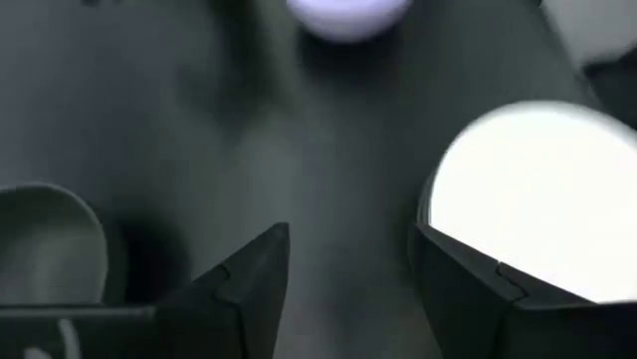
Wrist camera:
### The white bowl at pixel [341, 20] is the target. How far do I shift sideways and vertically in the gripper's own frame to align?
0.008 m right, 0.095 m up

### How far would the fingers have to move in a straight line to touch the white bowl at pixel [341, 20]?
0.252 m

